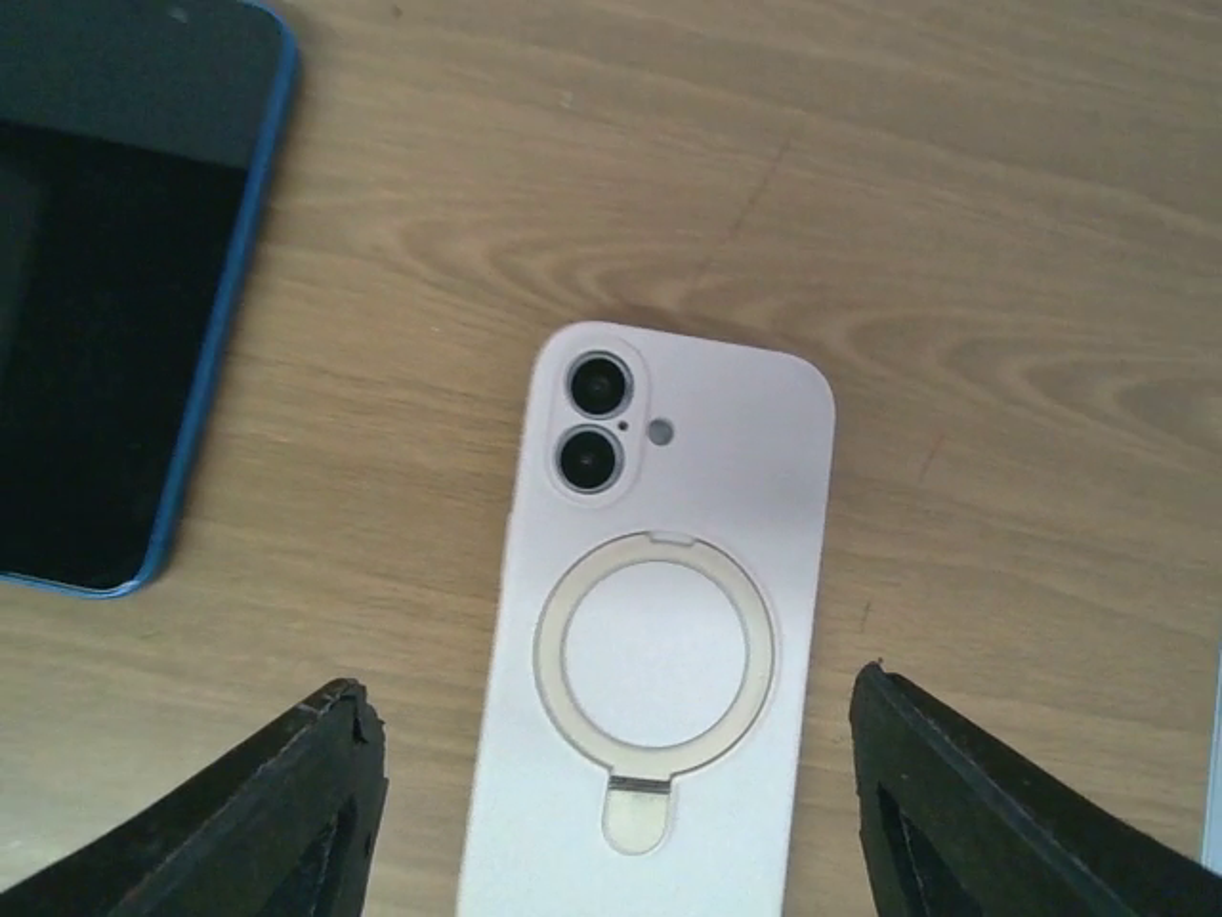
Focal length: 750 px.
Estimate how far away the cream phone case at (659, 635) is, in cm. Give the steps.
Physical size ≈ 7.4 cm
Edges: (499, 615), (808, 654)
Size in pixels = √((808 - 499)² + (654 - 615)²) = 311 px
Distance = focal length × physical size / size in pixels = 750 × 7.4 / 311 = 17.8 cm
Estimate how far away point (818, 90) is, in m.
0.20
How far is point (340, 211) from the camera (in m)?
0.19
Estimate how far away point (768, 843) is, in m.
0.17
